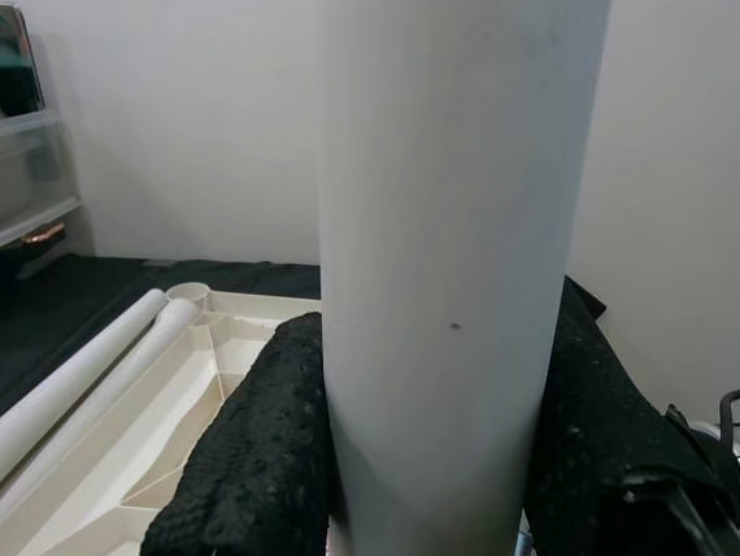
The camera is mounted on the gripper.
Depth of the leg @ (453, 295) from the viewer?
5.7 cm.
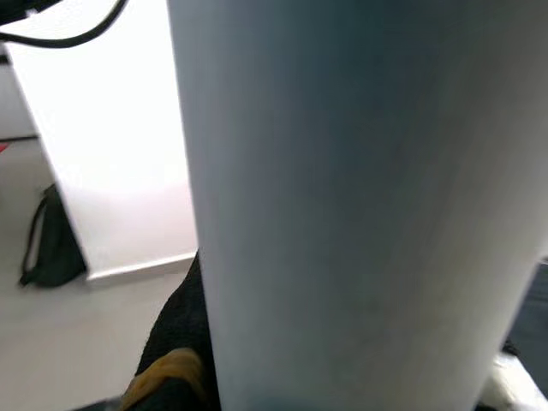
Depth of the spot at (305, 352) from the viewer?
5.9 cm.
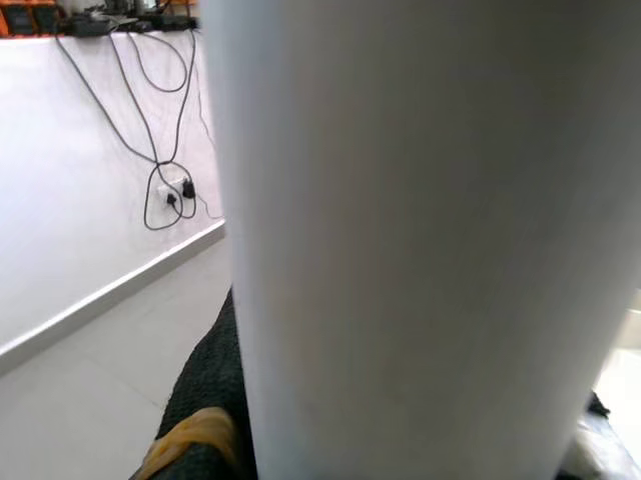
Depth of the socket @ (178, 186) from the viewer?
136.2 cm.
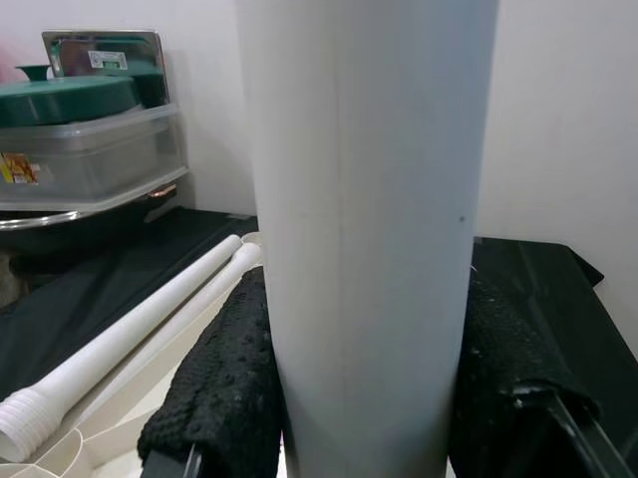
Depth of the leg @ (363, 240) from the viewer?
5.3 cm.
